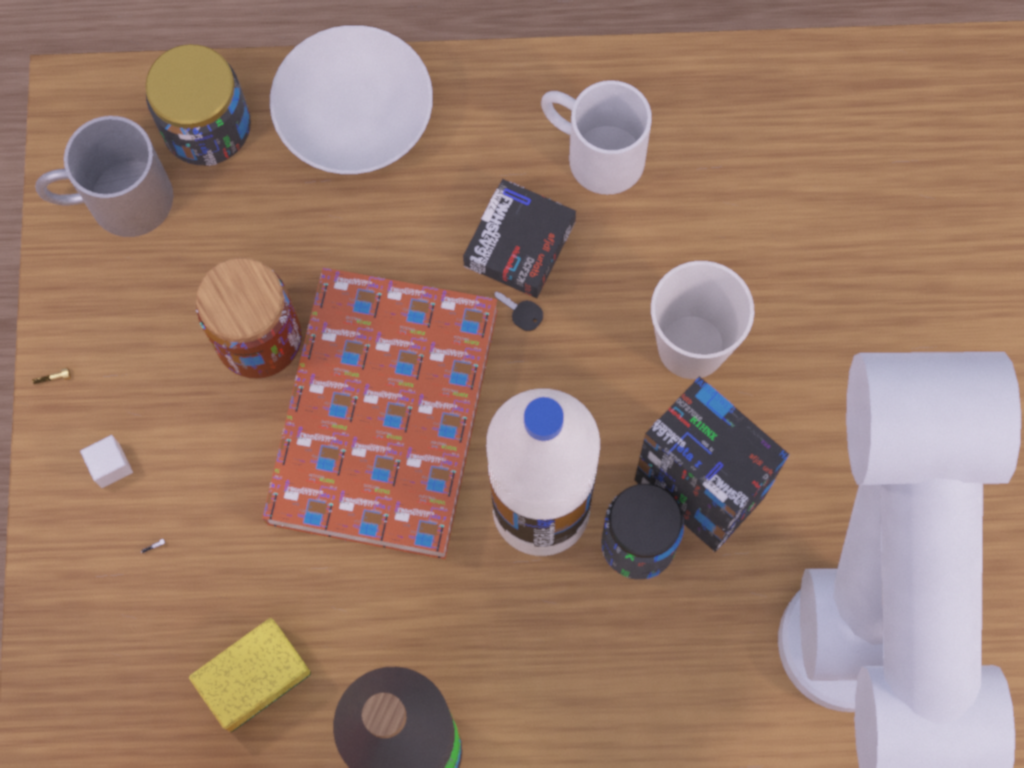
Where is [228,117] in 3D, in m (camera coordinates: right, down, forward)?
(-0.261, -0.245, 1.635)

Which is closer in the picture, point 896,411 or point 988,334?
point 896,411

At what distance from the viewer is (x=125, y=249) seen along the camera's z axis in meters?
1.68

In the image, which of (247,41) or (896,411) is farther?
(247,41)

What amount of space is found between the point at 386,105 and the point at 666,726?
2.115 ft

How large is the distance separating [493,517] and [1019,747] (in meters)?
0.50

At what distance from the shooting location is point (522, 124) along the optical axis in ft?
5.62

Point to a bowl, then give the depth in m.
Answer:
(351, 99), 1.717 m

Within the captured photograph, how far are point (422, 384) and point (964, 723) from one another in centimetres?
57.2

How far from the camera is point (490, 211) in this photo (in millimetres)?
1655

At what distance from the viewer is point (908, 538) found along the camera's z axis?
1.24m

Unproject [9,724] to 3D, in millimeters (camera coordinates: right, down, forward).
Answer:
(-440, 298, 1555)

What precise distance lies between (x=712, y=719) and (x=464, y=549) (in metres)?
0.27

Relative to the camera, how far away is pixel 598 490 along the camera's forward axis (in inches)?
63.35

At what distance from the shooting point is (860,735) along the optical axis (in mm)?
1365

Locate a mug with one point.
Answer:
[604,128]

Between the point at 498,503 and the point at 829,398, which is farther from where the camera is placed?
the point at 829,398

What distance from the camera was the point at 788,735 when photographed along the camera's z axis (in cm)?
154.6

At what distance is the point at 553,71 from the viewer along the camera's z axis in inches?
68.03
